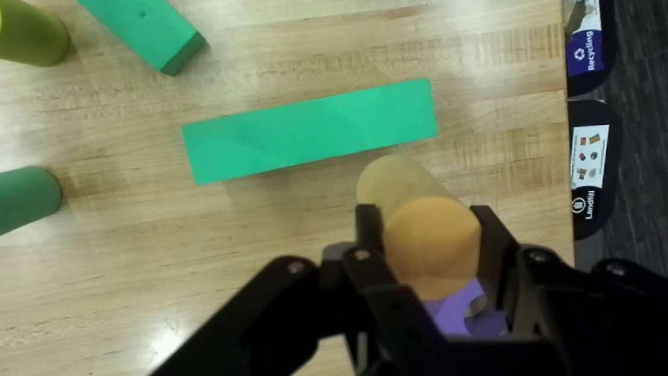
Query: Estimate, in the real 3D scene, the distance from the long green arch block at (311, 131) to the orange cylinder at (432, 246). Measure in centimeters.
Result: Approx. 14 centimeters.
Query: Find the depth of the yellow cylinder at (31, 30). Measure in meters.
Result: Approx. 0.26 meters.
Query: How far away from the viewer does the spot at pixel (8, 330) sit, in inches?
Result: Approx. 13 inches.
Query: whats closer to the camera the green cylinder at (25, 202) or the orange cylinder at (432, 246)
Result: The orange cylinder.
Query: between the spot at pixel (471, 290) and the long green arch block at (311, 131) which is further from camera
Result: The spot at pixel (471, 290).
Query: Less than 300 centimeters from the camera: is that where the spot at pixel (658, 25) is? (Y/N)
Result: Y.
